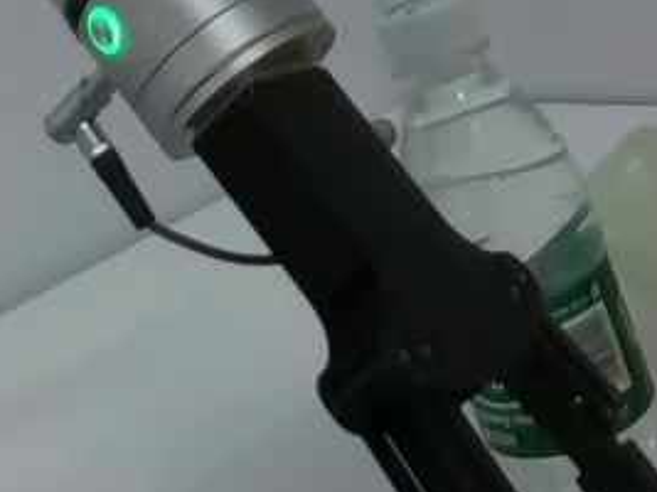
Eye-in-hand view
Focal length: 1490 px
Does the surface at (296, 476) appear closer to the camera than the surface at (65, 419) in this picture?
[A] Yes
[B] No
A
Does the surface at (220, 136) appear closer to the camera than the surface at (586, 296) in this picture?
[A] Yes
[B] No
A
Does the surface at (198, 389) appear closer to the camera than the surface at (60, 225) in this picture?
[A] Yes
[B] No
A
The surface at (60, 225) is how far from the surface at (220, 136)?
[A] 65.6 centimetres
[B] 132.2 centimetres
A
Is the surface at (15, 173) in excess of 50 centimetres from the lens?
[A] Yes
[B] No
A
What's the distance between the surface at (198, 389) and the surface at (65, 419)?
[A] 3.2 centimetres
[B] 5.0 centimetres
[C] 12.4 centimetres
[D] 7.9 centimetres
D
